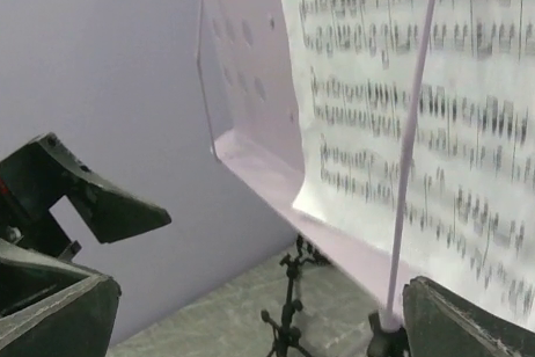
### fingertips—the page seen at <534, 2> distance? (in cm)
12.7cm

